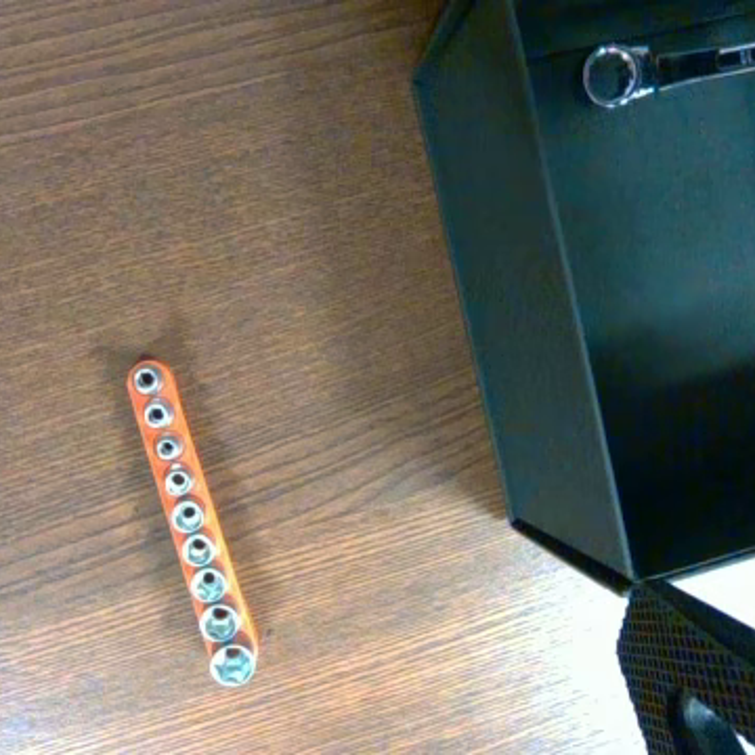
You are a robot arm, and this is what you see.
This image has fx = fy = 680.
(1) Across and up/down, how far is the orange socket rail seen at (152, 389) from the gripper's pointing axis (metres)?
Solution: It's 0.054m left and 0.037m down in the gripper's frame.
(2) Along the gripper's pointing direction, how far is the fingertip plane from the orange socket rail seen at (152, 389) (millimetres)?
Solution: About 144mm, forward only.
